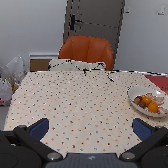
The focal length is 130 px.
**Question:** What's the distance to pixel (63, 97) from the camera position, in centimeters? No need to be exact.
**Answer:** 46 centimetres

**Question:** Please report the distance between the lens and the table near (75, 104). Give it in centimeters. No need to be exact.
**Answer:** 43 centimetres

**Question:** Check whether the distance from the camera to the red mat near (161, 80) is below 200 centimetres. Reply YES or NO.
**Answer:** YES

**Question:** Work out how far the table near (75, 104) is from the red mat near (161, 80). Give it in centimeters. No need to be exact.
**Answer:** 63 centimetres

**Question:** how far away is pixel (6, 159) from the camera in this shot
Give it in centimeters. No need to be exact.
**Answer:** 5 centimetres

